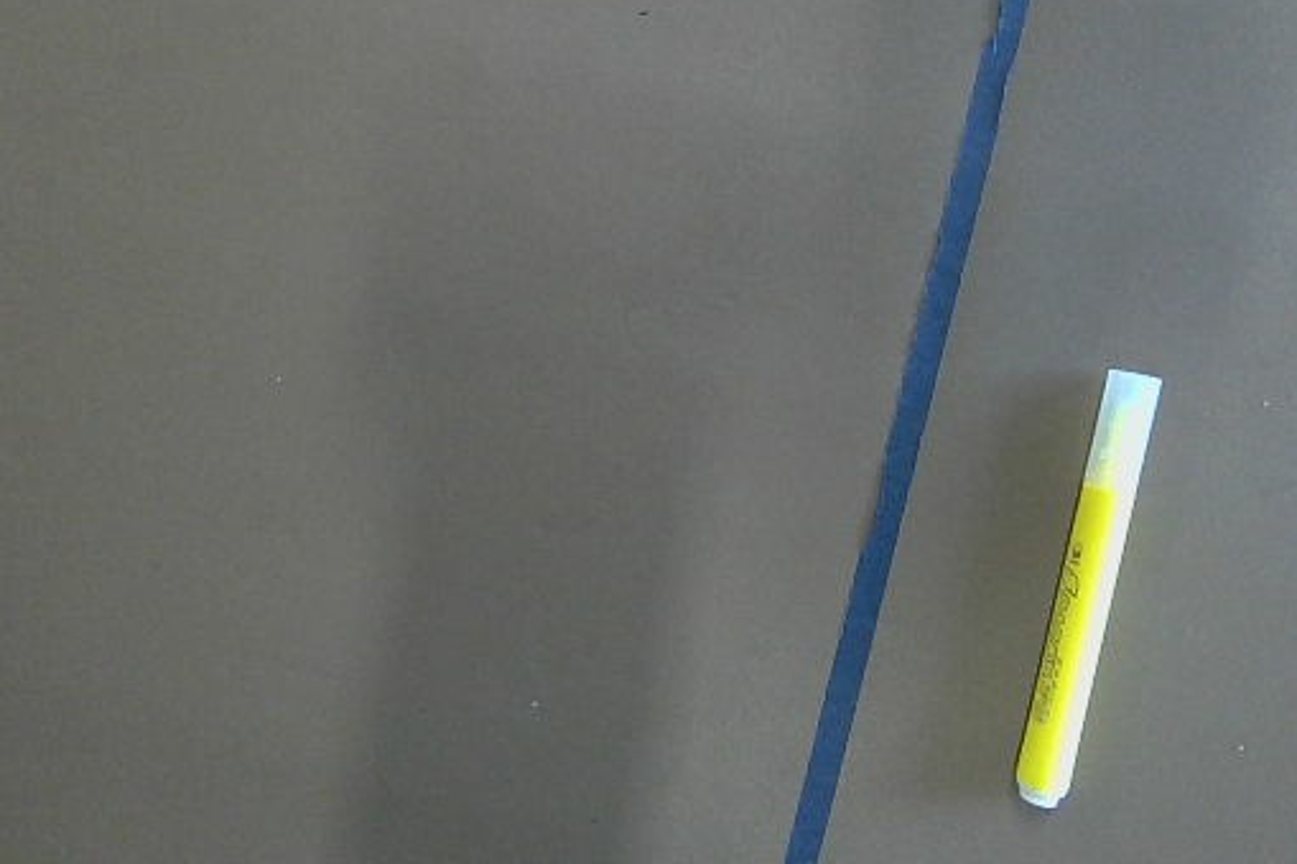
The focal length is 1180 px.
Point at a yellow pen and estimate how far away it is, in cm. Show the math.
Position in the image: (1102, 516)
Edge pixels: (1036, 803), (1135, 373)
Apparent size = sqrt((1135 - 1036)^2 + (803 - 373)^2) = 441 px
True size ≈ 13.1 cm
Depth = focal length * true size / apparent size = 1180 * 13.1 / 441 = 35.1 cm
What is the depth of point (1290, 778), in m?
0.357
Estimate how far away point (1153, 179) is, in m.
0.355
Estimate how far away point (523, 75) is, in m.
0.367
